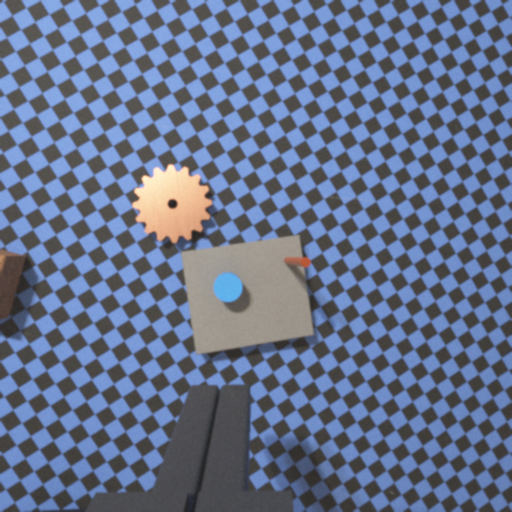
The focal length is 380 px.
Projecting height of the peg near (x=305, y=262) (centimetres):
5 centimetres
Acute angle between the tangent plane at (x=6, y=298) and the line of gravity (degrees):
0°
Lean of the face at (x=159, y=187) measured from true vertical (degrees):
90°
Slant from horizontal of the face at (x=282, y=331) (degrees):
0°
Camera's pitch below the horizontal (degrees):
85°
